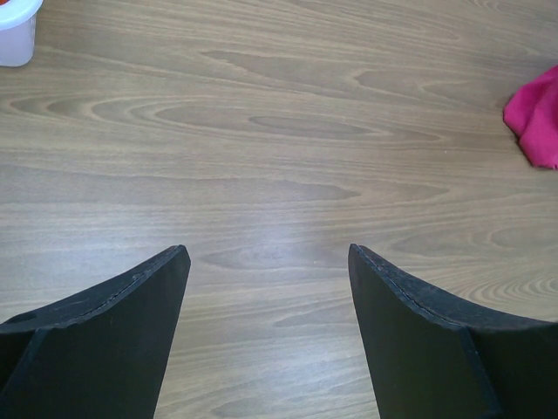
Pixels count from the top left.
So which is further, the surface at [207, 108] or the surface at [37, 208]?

the surface at [207, 108]

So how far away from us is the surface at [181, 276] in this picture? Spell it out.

one hundred forty-two millimetres

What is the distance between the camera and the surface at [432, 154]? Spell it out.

four hundred forty-four millimetres

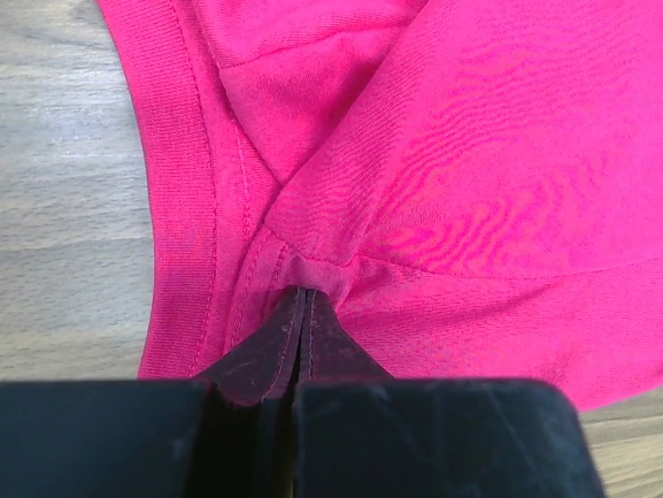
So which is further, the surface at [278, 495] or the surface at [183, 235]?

the surface at [183, 235]

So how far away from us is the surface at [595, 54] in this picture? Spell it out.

one hundred fifty millimetres

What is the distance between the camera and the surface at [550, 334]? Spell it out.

one hundred sixty-eight millimetres

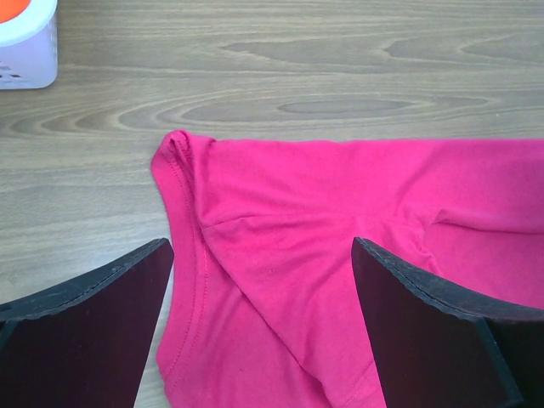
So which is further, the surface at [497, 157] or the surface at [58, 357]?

the surface at [497, 157]

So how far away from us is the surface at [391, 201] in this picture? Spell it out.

three hundred thirty millimetres

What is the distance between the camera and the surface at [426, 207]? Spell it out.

three hundred thirty-four millimetres

